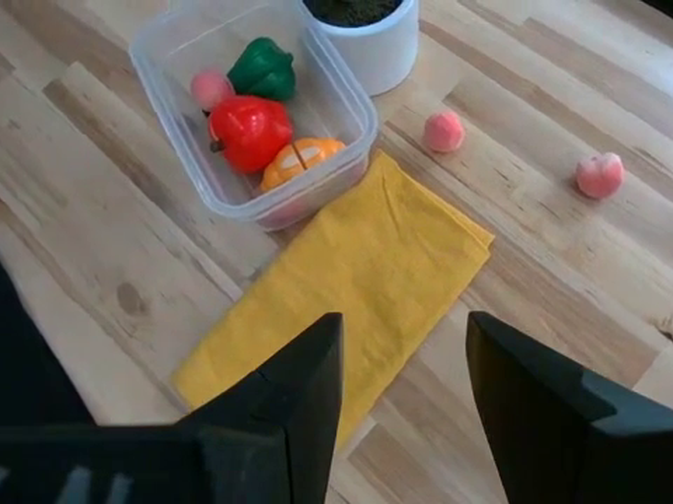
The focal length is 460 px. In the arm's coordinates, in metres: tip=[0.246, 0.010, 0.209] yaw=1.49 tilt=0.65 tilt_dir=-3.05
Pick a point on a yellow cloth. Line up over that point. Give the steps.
Yellow cloth: pixel (384, 258)
Where the gripper would land: (424, 367)
Error right in the picture ≈ -0.026 m
Error up in the picture ≈ 0.078 m
Picture right, in the arm's axes = (cos(yaw), sin(yaw)) = (cos(1.49), sin(1.49)) = (0.081, 0.997)
Picture up, in the arm's axes = (-sin(yaw), cos(yaw)) = (-0.997, 0.081)
Move = error right × picture right + error up × picture up = -0.026 × (0.081, 0.997) + 0.078 × (-0.997, 0.081) = (-0.080, -0.020) m
Goal = tip + move = (0.246, 0.010) + (-0.080, -0.020) = (0.166, -0.010) m
Distance to move = √((-0.080)² + (-0.020)²) = 0.082 m
Already lined up (within 0.02 m)? 0.082 ≥ 0.02, so no
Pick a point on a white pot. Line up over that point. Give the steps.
White pot: pixel (376, 46)
Where the gripper would land: (424, 367)
Error right in the picture ≈ -0.026 m
Error up in the picture ≈ 0.225 m
Picture right, in the arm's axes = (cos(yaw), sin(yaw)) = (cos(1.49), sin(1.49)) = (0.081, 0.997)
Picture up, in the arm's axes = (-sin(yaw), cos(yaw)) = (-0.997, 0.081)
Move = error right × picture right + error up × picture up = -0.026 × (0.081, 0.997) + 0.225 × (-0.997, 0.081) = (-0.226, -0.008) m
Goal = tip + move = (0.246, 0.010) + (-0.226, -0.008) = (0.020, 0.002) m
Distance to move = √((-0.226)² + (-0.008)²) = 0.226 m
Already lined up (within 0.02 m)? 0.226 ≥ 0.02, so no
